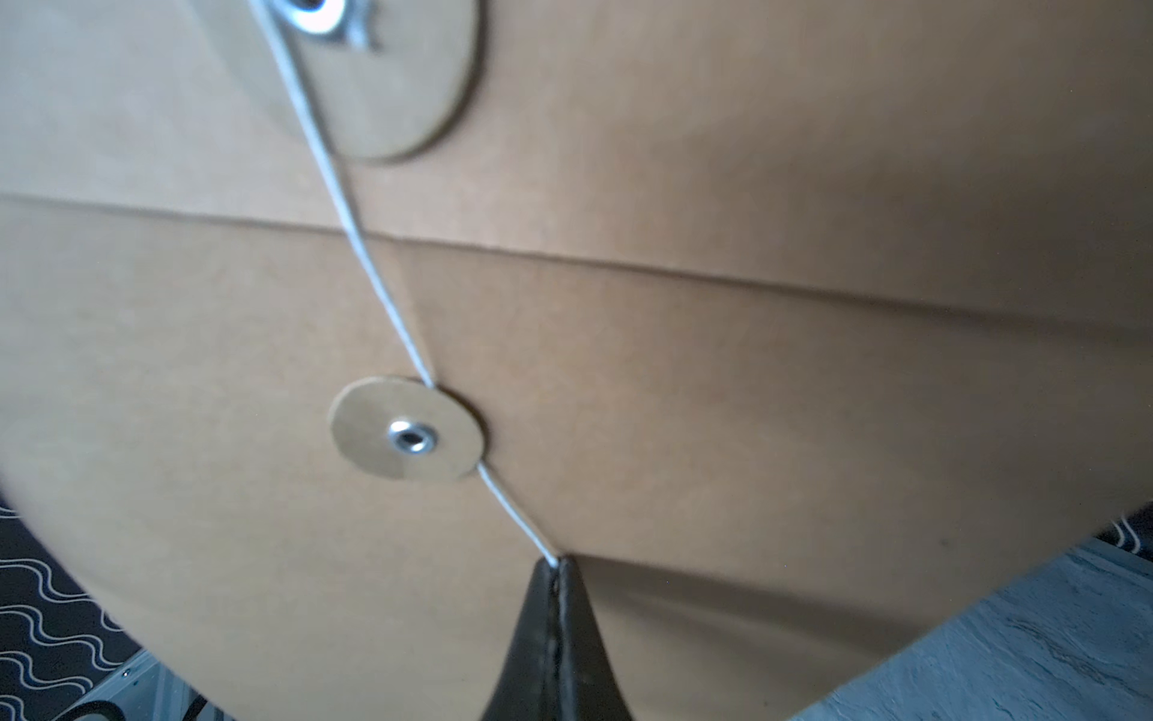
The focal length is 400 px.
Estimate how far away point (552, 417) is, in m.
0.070
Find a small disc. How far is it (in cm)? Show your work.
Location: (406, 431)
Opposite edges: (329, 423), (483, 435)
Size in pixels = sqrt((483 - 329)**2 + (435 - 423)**2) = 154 px
Real size ~ 2.9 cm
Distance from the camera = focal length * real size / size in pixels = 400 * 2.9 / 154 = 7.5 cm
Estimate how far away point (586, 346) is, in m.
0.061
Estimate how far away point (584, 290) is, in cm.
5.5
